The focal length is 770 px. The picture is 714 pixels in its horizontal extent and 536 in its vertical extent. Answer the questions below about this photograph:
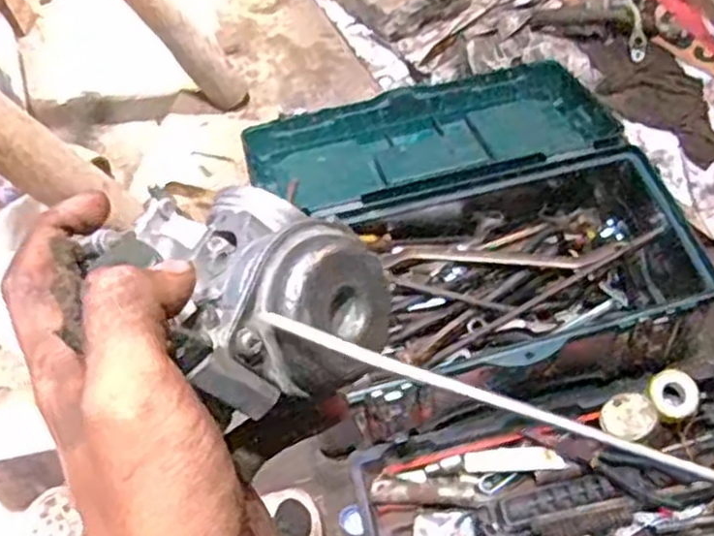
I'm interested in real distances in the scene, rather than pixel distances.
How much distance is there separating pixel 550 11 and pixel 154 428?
3.658ft

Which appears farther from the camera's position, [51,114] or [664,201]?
[51,114]

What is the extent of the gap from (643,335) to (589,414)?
102 millimetres

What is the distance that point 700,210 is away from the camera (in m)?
0.98

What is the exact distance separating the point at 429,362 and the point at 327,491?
180 millimetres

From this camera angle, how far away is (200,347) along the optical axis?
0.23 metres

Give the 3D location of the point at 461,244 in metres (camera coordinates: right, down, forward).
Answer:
(0.124, -0.026, 0.895)

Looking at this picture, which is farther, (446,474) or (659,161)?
(659,161)

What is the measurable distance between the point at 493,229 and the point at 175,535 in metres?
0.74

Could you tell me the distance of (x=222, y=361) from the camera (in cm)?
23.6

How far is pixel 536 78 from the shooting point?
1.07 m

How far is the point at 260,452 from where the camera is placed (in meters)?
0.30

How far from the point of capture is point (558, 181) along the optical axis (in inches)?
36.53

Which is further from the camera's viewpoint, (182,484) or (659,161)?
(659,161)

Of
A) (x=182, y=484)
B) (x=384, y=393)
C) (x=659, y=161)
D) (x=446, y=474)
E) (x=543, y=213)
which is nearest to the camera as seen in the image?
(x=182, y=484)

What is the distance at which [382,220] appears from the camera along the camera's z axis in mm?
897

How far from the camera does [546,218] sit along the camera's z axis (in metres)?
0.91

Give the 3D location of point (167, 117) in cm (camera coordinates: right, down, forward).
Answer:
(-26.4, -21.0, 114.3)

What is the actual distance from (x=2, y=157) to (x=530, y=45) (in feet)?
2.42

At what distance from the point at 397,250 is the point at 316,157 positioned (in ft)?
0.62

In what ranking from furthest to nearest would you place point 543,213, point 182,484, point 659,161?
point 659,161, point 543,213, point 182,484

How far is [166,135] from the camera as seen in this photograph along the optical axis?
3.696ft

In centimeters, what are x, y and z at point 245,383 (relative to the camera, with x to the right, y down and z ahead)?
(-3.4, 3.6, 24.1)
